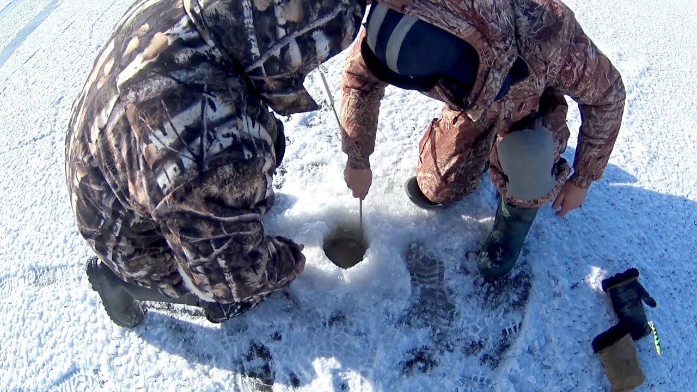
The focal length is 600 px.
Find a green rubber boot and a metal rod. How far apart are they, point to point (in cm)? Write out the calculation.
Green rubber boot: pixel (505, 240), depth ≈ 165.4 cm
Metal rod: pixel (338, 123), depth ≈ 169.5 cm
Offset across the image ≈ 57.0 cm
Depth offset = 169.5 - 165.4 = 4.1 cm
Distance = sqrt(offset across the image^2 + depth offset^2) = sqrt(57.0^2 + 4.1^2) = 57.1 cm
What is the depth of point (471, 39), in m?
1.19
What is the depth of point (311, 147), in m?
1.99
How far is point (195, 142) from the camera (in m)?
1.09
